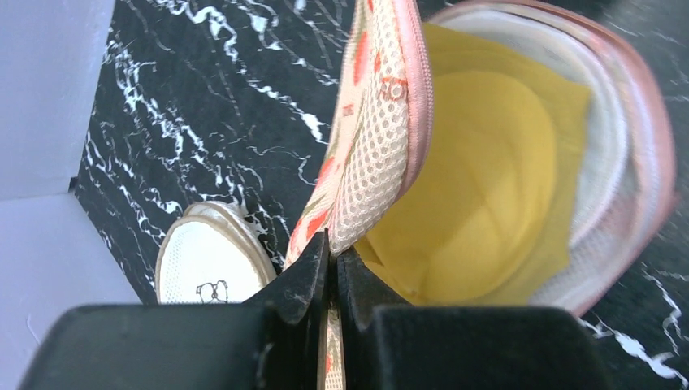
Prompt: Camera distance of point (x=486, y=266)? Tell me briefly.
Response: That's 19.2 centimetres.

Prompt: Where along the depth axis is point (x=82, y=333), counting from the camera? Tell me briefly.
Response: The camera is 3.2 centimetres from point (x=82, y=333).

Prompt: i need the depth for point (x=568, y=278)
Tell me briefly.
Response: The depth is 19.0 centimetres.

Prompt: How far is it from point (x=204, y=18) over to point (x=526, y=178)? Tell me briefly.
Response: About 33.8 centimetres.

Prompt: I'd like to know how much farther point (x=204, y=18) is than point (x=526, y=178) from where the camera is. Tell me briefly.
Response: Looks like 17.3 centimetres.

Prompt: Distance from camera: which is greater, point (x=174, y=171) or point (x=93, y=59)? Tell me briefly.
Response: It would be point (x=93, y=59).

Prompt: How far is point (x=82, y=333) away from point (x=486, y=266)? Tell me briefly.
Response: About 19.3 centimetres apart.

